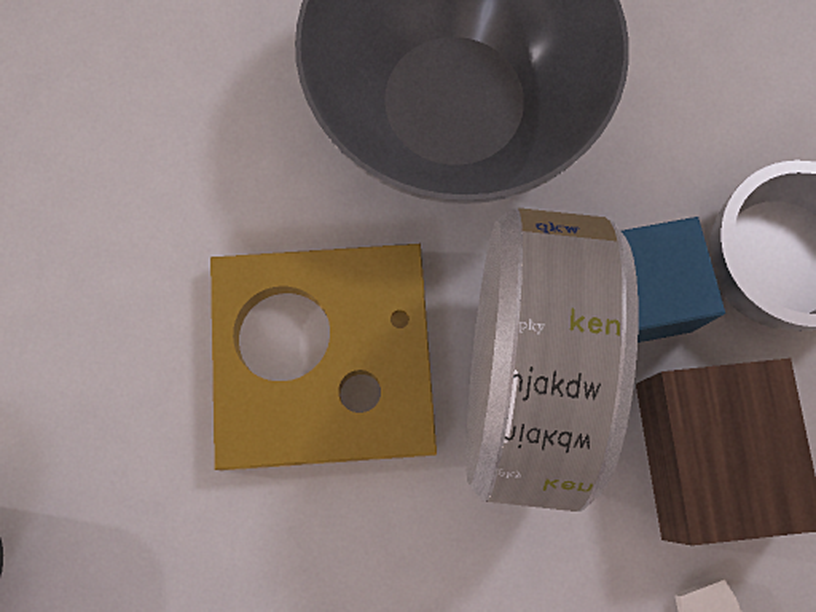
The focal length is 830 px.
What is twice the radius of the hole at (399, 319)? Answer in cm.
0.6 centimeters.
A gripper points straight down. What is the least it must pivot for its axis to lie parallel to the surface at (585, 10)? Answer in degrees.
26°.
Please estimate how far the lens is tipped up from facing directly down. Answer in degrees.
13°.
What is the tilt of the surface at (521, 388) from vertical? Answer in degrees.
71°.
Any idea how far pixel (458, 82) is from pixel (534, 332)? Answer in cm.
13.7 centimeters.
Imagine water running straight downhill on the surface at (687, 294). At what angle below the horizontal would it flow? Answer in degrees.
0°.
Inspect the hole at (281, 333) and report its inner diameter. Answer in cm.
3.2 centimeters.
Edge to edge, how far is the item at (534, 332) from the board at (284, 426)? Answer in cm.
1.0 centimeters.
